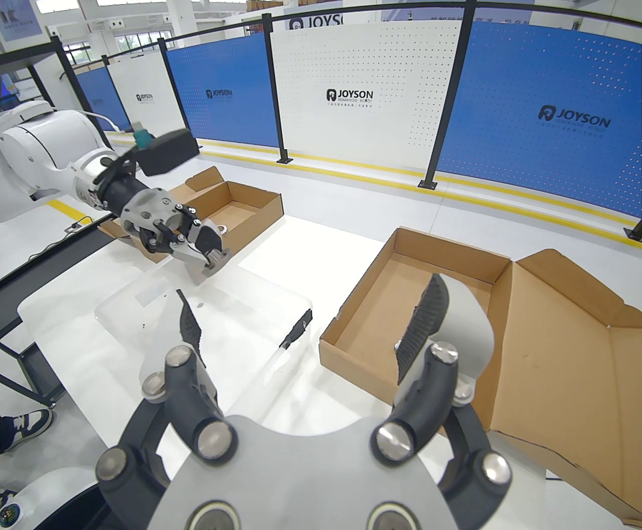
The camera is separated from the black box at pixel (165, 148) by 10 inches.
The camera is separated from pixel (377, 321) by 16 inches.
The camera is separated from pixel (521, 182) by 62 inches.
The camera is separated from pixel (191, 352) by 3 inches.
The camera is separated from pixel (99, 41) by 116 inches.
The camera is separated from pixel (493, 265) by 17 inches.
